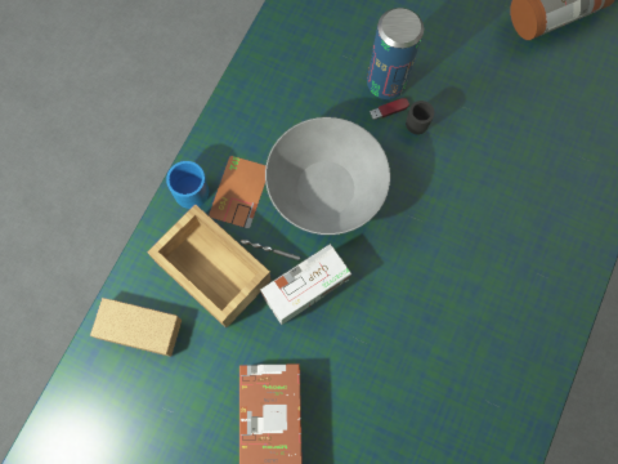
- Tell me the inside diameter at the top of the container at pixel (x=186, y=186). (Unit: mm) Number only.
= 40
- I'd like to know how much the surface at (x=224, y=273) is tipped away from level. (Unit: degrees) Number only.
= 0
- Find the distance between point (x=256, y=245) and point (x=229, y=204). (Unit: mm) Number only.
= 65
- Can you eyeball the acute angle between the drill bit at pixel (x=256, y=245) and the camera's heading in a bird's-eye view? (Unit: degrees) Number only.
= 77
